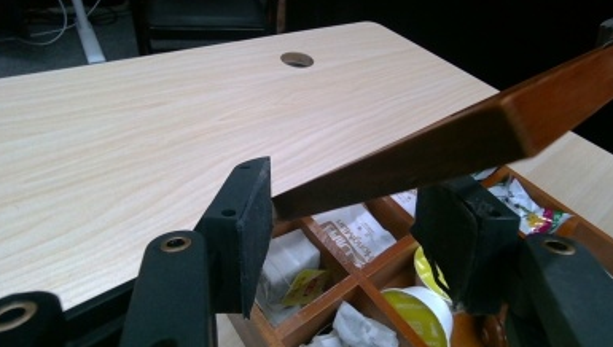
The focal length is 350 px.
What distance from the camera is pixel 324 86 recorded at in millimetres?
464

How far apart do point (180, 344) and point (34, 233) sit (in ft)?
0.910

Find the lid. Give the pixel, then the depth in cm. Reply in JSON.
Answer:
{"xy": [491, 121], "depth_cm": 4.4}

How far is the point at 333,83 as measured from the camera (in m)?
0.475

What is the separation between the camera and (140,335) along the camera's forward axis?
47 millimetres

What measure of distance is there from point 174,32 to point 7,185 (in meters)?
0.905

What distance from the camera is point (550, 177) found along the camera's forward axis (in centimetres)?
39.0

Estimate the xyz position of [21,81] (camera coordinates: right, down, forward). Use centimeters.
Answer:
(-31.0, -10.0, 38.1)

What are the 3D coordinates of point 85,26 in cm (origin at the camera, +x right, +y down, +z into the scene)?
(-102.3, -68.3, 160.9)

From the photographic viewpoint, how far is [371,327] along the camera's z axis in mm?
193

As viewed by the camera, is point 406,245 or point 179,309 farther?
point 406,245

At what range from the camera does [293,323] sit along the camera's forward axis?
183 millimetres

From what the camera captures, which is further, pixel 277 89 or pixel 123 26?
pixel 123 26

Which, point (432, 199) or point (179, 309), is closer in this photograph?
point (179, 309)

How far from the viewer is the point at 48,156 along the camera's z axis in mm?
309

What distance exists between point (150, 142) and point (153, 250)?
30.6cm

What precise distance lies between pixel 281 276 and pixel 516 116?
180 millimetres

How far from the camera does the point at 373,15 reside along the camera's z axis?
4.292 ft
